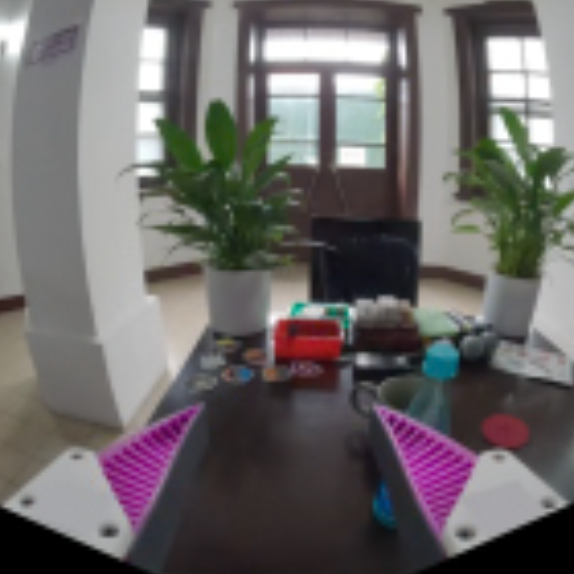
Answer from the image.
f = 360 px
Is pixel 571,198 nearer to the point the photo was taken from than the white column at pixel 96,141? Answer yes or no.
Yes.
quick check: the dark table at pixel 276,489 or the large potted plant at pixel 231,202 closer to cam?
dark table
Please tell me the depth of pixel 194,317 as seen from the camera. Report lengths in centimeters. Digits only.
272.2
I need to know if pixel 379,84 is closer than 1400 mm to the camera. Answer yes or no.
No.
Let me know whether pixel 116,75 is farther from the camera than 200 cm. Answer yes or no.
No.
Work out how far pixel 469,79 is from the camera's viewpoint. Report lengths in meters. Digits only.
2.673
